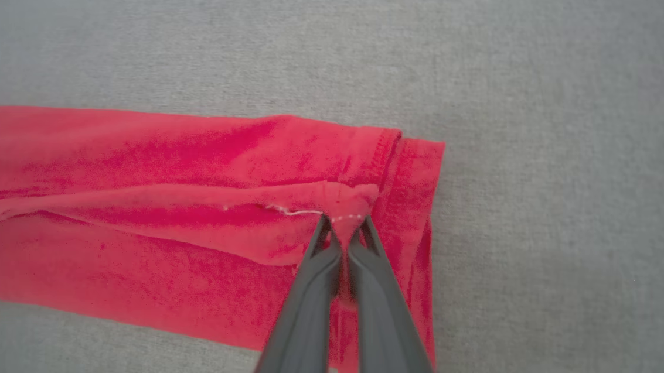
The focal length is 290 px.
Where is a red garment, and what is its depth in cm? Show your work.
Location: (133, 227)
Endpoints: (191, 335), (207, 117)
Apparent span = √((207 - 191)² + (335 - 117)²) = 219 px
Physical span ≈ 11.8 cm
Depth = focal length · physical span / apparent span = 290 · 11.8 / 219 = 15.6 cm
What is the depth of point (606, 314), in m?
0.126
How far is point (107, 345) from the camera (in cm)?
15.9
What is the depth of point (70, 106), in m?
0.204
